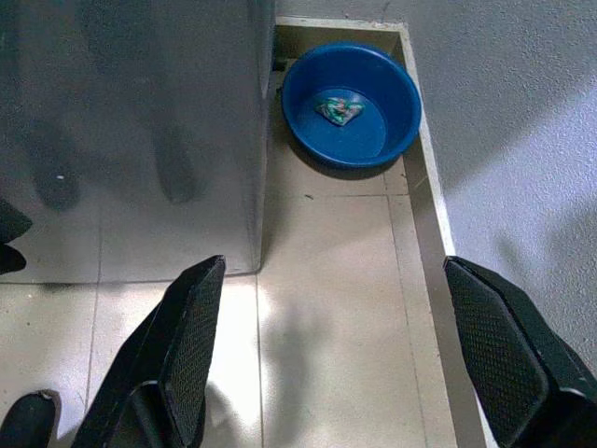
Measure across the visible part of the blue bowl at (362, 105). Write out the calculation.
True size ≈ 27.7 cm
Opposite edges: (282, 105), (420, 105)
Apparent size = 420 - 282 = 138 px
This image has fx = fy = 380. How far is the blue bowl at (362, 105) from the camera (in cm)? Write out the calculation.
Distance = focal length × true size / apparent size = 380 × 27.7 / 138 = 76.3 cm
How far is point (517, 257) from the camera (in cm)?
49.9
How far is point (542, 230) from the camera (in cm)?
45.3
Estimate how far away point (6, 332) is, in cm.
61.6
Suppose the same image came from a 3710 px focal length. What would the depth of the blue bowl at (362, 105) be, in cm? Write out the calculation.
Distance = focal length × true size / apparent size = 3710 × 27.7 / 138 = 744.7 cm
